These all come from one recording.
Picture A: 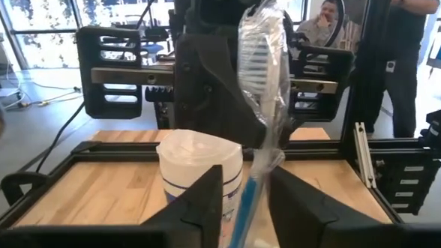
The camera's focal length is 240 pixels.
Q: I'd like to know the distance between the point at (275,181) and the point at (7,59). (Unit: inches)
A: 219
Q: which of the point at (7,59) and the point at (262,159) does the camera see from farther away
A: point at (7,59)
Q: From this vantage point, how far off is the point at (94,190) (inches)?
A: 22
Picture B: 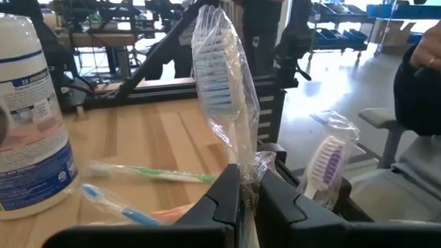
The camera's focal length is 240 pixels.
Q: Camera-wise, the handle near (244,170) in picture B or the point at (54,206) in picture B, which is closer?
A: handle near (244,170) in picture B
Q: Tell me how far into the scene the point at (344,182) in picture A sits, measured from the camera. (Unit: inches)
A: 21
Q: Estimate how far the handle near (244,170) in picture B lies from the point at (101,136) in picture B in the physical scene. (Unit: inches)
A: 17
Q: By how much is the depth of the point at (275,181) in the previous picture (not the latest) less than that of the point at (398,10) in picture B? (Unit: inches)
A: 176
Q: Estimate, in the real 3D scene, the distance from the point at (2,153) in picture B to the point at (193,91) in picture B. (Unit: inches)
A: 17
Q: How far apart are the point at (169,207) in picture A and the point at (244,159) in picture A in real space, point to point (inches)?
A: 23
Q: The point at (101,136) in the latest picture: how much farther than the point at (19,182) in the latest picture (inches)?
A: 8
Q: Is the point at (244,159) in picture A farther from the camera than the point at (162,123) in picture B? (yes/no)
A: Yes.
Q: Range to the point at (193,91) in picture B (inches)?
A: 25
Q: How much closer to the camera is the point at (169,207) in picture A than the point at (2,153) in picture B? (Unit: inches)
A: 7
